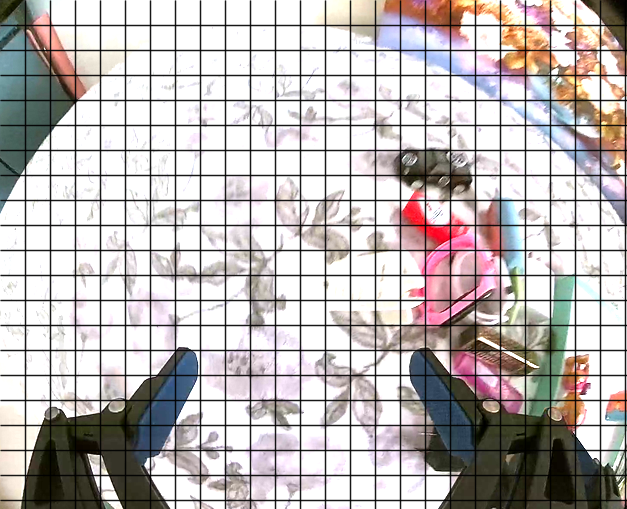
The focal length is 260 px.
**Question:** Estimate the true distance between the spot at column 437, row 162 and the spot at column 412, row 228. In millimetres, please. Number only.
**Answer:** 62

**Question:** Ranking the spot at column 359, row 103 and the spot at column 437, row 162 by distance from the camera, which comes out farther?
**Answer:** spot at column 359, row 103

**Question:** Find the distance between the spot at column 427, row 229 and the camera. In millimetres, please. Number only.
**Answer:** 185

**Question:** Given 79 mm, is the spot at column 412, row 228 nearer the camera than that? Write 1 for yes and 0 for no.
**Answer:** 0

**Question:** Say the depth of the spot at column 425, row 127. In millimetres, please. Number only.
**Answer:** 238

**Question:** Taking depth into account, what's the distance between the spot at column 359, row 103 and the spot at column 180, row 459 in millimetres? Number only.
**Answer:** 364

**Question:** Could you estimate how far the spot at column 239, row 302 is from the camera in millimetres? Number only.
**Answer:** 173

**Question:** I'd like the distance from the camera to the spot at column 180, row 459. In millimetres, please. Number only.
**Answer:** 129

